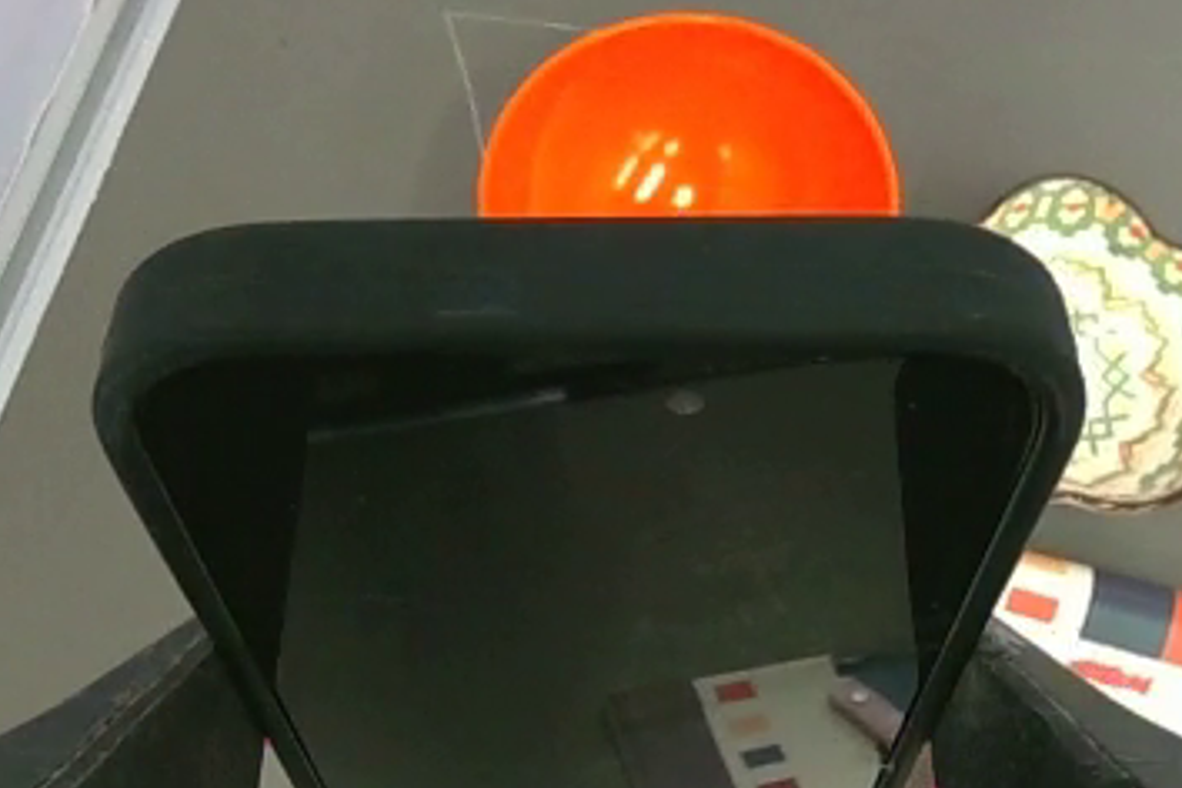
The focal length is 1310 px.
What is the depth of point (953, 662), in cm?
12.4
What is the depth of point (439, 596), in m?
0.113
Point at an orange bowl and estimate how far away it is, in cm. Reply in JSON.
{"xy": [662, 118], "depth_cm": 37.6}
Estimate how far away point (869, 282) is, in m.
0.085
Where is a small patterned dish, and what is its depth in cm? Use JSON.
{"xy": [1153, 312], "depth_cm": 36.3}
